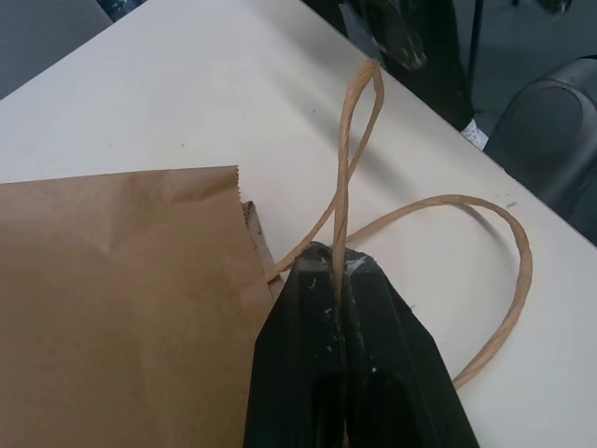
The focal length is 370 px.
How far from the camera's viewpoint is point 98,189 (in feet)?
0.412

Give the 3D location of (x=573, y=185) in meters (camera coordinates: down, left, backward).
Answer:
(-0.037, -0.244, -0.325)

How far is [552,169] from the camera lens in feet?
1.049

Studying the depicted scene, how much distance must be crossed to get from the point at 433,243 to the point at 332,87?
13.3 centimetres

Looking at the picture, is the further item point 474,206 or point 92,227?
point 474,206

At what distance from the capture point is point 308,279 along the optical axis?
0.076 meters

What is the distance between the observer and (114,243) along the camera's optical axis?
0.120 metres

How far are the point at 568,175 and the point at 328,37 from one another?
23.7 centimetres

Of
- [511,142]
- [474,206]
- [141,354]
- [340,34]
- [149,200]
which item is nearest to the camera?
[141,354]

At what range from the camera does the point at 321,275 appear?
0.253ft

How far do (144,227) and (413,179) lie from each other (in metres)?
0.124

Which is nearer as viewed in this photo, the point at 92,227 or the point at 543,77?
the point at 92,227

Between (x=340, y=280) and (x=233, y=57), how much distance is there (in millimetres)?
283

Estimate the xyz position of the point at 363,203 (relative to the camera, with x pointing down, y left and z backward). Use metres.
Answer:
(-0.011, -0.032, -0.182)

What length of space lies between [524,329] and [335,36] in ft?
0.760

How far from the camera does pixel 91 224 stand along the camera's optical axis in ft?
0.395

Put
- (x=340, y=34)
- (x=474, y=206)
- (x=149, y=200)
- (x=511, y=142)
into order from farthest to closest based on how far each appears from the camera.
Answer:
(x=511, y=142) → (x=340, y=34) → (x=474, y=206) → (x=149, y=200)

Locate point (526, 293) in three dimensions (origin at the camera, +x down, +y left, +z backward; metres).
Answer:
(0.024, -0.084, -0.135)

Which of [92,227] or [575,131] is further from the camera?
[575,131]

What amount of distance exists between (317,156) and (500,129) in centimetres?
24.5

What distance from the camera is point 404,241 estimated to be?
6.44 inches

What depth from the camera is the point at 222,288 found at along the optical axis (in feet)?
0.385

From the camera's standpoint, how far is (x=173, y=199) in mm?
131
